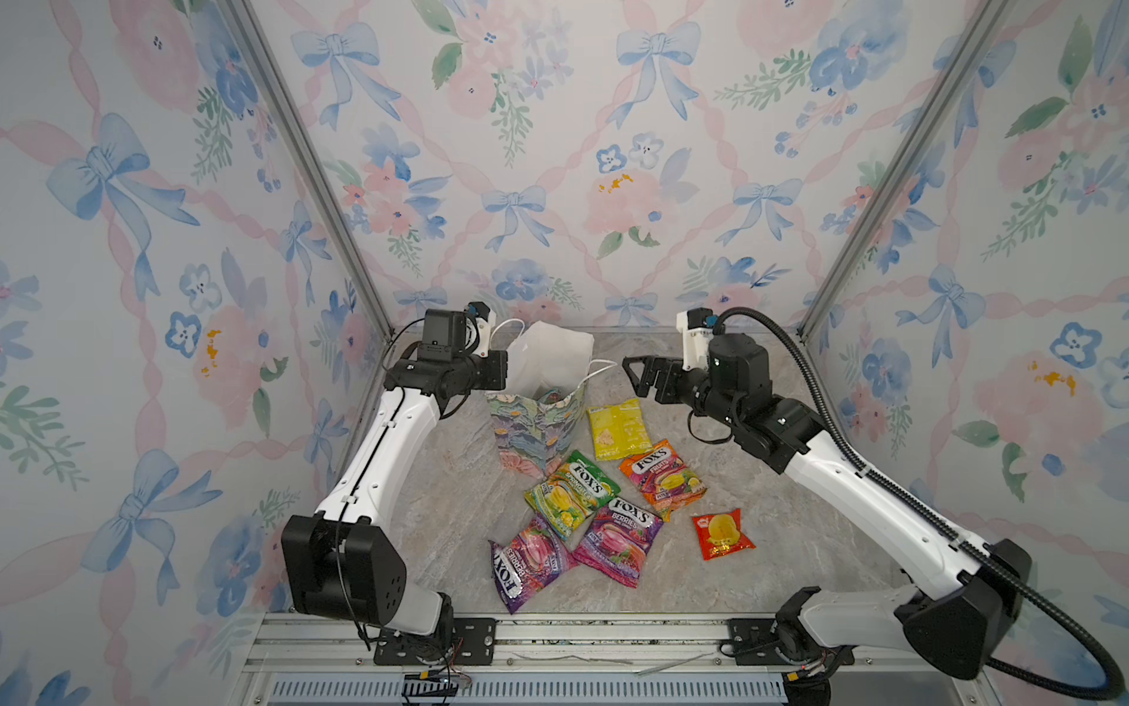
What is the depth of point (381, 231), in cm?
102.9
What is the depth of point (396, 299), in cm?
119.1
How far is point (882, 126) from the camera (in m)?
0.855
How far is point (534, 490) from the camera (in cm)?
90.9
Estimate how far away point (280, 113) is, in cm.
80.1
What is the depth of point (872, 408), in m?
1.007
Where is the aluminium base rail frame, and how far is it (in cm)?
(534, 661), 74.1 cm
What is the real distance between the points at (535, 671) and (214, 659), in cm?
49.3
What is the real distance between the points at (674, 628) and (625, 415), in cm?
43.4
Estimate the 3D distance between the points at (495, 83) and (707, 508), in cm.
92.2
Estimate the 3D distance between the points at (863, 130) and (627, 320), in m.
0.659
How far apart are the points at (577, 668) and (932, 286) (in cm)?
95.6
